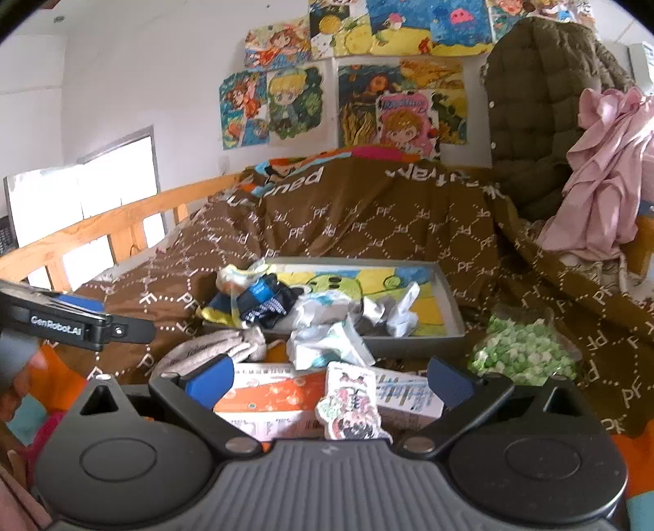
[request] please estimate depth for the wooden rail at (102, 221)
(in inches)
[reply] Roughly 21.0 in from the viewpoint.
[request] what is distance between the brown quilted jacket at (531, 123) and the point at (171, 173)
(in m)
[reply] The distance is about 1.640 m.
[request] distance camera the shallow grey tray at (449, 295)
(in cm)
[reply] About 45.2 cm from the camera.
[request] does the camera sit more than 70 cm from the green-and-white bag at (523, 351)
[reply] No.
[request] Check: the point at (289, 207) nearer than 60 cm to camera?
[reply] No.
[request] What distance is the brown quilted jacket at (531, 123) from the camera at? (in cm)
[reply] Around 61.9 cm.
